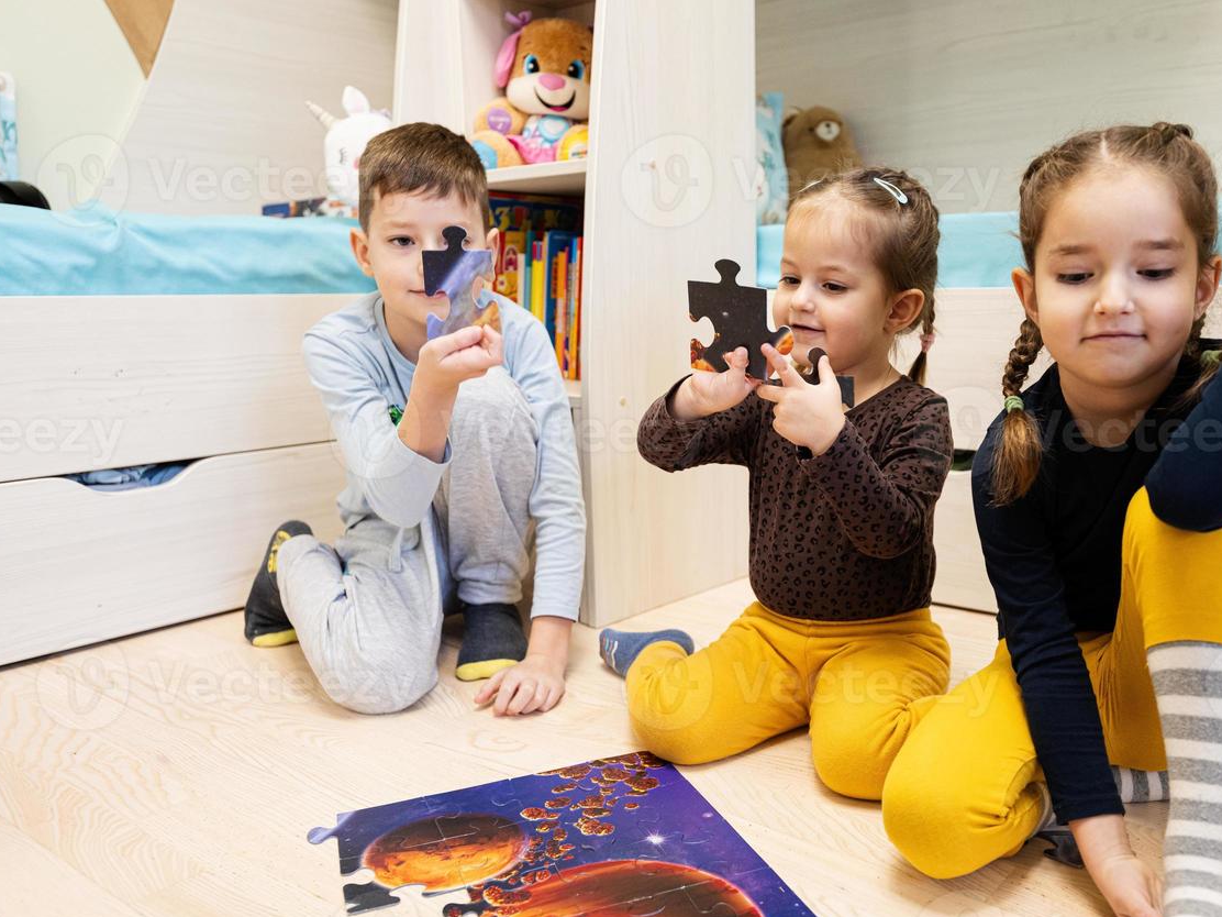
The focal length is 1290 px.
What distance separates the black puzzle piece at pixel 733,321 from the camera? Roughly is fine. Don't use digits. One hundred forty-eight centimetres
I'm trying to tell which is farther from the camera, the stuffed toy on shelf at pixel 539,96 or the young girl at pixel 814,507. The stuffed toy on shelf
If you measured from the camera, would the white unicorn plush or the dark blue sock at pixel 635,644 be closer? The dark blue sock
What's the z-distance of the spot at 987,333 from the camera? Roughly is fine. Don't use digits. One hundred ninety-six centimetres
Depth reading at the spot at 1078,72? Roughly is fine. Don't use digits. Two hundred forty-five centimetres
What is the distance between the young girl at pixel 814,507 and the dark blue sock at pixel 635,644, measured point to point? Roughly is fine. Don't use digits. Thirty-seven centimetres
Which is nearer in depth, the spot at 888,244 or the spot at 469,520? The spot at 888,244
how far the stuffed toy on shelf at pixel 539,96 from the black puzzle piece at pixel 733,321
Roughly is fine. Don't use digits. Eighty-seven centimetres
